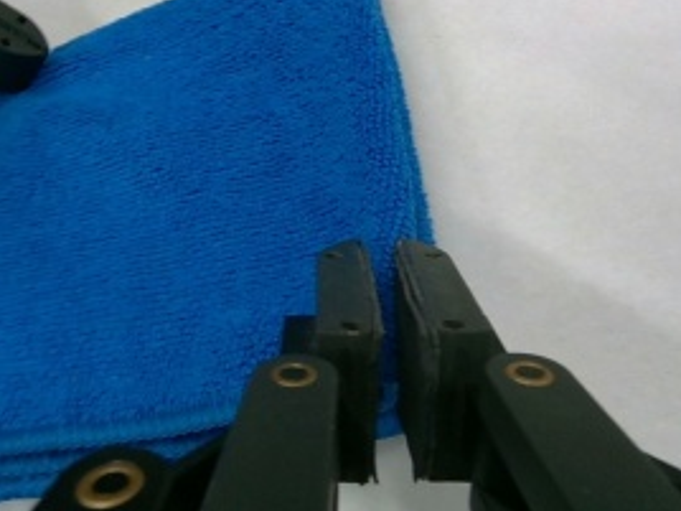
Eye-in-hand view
(1) I'd like the distance from the camera to the spot at pixel 120,265. (Unit: millimetres) Roughly is fine. Answer in JSON.
Solution: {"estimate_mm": 140}
(2) Which has the lower depth value, the spot at pixel 316,82 or the spot at pixel 296,298? Answer in JSON.
Solution: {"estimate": "spot at pixel 296,298"}
(3) Is the spot at pixel 133,395 at less than 60 mm from the camera? Answer in JSON.
Solution: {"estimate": false}
(4) Verify: the spot at pixel 641,54 has smaller depth from the camera than the spot at pixel 384,507. Answer in JSON.
Solution: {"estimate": false}
